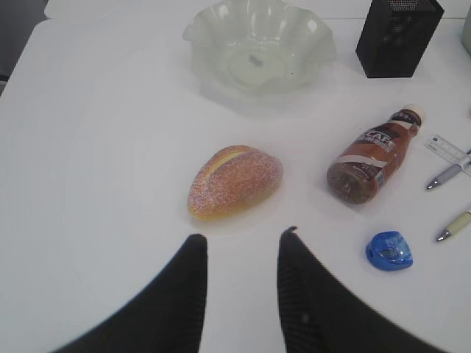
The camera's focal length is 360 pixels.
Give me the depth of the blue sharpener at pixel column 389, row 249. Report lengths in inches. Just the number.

14.3

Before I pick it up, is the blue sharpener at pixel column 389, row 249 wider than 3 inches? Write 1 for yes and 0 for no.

0

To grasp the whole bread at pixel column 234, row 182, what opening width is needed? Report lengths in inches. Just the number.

2.7

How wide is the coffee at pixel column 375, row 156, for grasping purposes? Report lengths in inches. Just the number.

2.1

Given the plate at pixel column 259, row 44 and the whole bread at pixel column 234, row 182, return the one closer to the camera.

whole bread

